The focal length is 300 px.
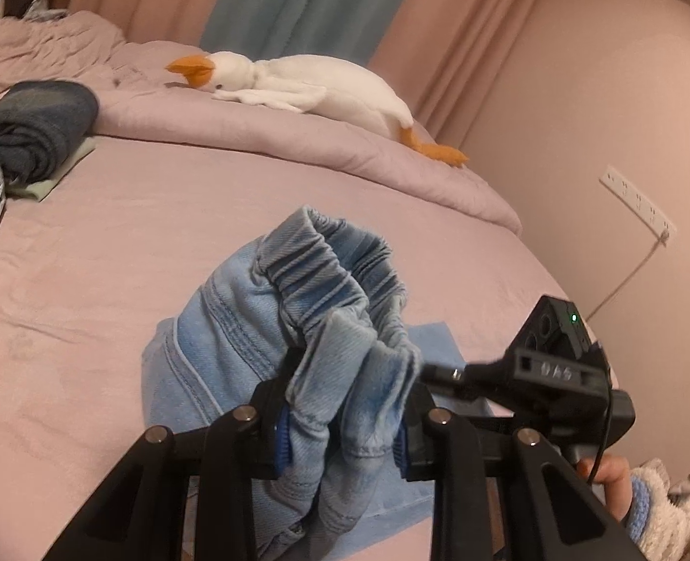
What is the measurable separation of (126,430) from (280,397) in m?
0.14

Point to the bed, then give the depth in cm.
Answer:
[102,267], 20.1 cm

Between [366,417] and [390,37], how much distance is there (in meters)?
1.47

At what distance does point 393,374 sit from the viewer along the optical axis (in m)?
0.09

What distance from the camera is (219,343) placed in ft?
0.39

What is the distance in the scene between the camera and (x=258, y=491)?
8.6cm

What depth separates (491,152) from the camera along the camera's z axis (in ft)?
4.33

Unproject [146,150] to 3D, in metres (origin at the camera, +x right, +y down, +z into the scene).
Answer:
(-0.316, -0.205, 0.364)

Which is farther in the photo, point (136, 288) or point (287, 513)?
point (136, 288)

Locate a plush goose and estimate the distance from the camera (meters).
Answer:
(307, 86), 0.587 meters

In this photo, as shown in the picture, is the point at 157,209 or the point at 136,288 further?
the point at 157,209

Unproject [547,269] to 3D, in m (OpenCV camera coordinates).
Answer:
(0.852, -0.048, 1.045)

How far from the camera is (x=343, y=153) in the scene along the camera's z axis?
1.796 ft

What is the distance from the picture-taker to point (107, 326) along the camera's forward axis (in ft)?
0.56

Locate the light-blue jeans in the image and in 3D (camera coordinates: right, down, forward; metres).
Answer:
(258, 334), at (-0.035, 0.022, 0.116)

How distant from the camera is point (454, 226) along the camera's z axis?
617 millimetres

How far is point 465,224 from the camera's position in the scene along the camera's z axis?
2.166 feet

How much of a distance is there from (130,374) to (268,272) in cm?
14.1

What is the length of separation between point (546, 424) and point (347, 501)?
0.12m
